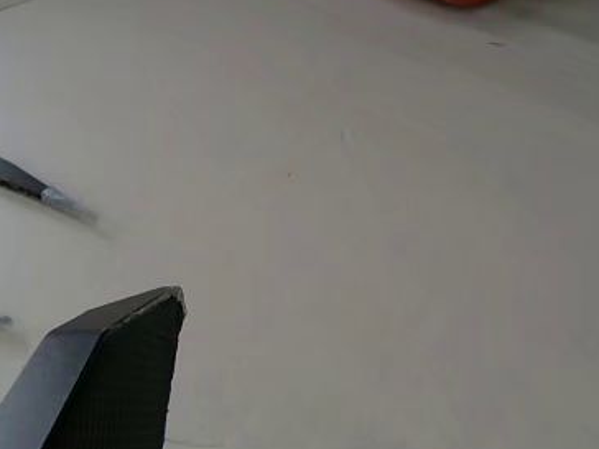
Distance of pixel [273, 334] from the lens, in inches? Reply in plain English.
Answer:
Maybe 7.0 inches.
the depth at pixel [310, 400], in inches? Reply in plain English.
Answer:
It's roughly 6.4 inches from the lens.
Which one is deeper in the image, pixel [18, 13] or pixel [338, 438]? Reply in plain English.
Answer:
Pixel [18, 13] is the more distant one.
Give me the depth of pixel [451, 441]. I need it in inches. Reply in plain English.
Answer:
It's roughly 6.0 inches from the lens.
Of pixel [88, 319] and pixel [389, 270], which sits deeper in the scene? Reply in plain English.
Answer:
Pixel [389, 270] is farther.
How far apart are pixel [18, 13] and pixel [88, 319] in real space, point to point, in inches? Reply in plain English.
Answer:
Best guess: 11.4 inches.
